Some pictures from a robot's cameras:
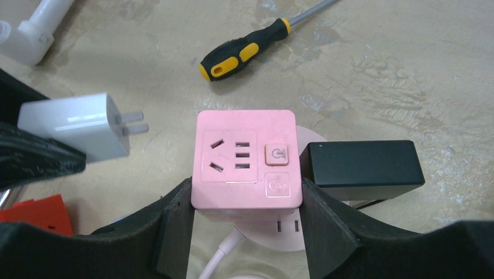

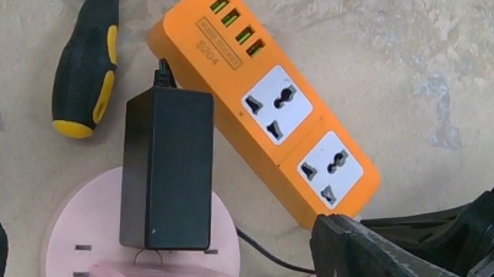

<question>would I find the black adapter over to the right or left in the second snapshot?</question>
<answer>left</answer>
